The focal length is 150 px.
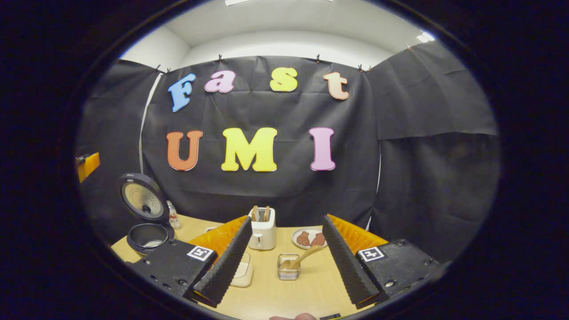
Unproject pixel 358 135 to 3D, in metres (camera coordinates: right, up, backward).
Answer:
(0.534, 0.228, -0.945)

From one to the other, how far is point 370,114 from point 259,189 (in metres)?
1.072

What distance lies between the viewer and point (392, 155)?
80.5 centimetres

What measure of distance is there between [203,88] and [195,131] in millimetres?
401

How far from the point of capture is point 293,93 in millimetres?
940

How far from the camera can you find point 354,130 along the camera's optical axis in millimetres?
949

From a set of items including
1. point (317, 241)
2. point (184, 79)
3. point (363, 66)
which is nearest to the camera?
point (317, 241)

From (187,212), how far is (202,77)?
3.965 feet

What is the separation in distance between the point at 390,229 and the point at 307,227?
63.3 cm

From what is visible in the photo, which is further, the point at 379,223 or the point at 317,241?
the point at 379,223

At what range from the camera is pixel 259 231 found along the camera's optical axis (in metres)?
0.526

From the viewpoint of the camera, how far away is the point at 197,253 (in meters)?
0.057

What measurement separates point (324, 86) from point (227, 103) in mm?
761

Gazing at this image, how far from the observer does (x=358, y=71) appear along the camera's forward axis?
38.15 inches

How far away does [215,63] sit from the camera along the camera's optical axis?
0.817 m

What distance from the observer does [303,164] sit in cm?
92.8

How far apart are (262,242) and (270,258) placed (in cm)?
9.5

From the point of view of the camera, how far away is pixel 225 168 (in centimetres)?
89.7

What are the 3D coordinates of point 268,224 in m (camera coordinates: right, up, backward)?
(-0.077, -0.297, -0.555)

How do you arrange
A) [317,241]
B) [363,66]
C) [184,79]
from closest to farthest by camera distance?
[317,241] → [184,79] → [363,66]

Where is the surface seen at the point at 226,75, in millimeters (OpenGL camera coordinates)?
(-470, 786, -856)

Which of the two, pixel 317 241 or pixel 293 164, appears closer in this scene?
pixel 317 241
